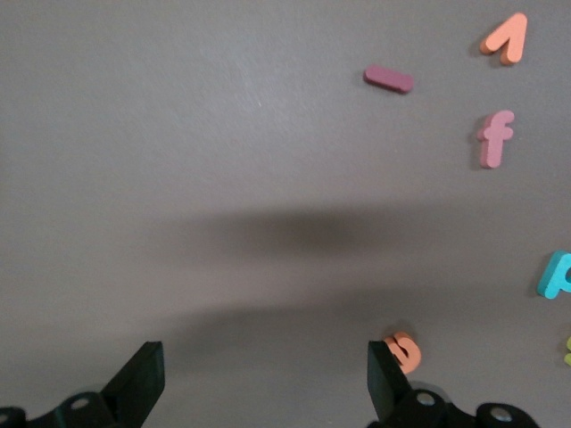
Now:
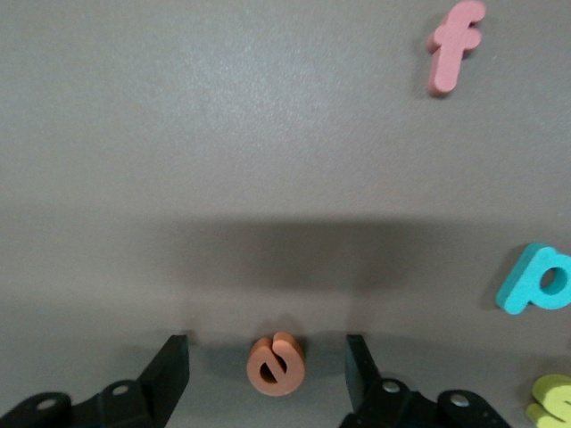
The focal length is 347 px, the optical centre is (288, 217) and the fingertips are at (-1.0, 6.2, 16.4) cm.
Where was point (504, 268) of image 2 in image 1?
[540, 269]
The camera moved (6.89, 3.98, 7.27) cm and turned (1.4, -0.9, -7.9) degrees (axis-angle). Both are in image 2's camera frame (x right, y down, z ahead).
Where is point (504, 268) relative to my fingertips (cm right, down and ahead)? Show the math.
Match in image 1: (540, 269)
Lens distortion: small
Corrected for the turn = (540, 269) rotated by (-1.4, 0.9, 7.9) degrees = (539, 313)
Parallax in y = 313 - 268 = 45 px
Pixels from centre = 313 - 217 = 96 px
Depth = (focal length * move down - pixels from centre * move ahead) / parallax = (347 * 3.98 - 96 * 7.27) / 45 = (1381.06 - 697.92) / 45 = 683.14 / 45 = 15.2 cm
Right of the camera: about 9.6 cm
Down from the camera: about 2.3 cm
From the fingertips = (right, down, depth) - fingertips = (9.6, 2.3, 15.2) - (-1.0, 6.2, 16.4) = (10.6, -3.9, -1.2) cm
Would closing now pinch that exact spot? no
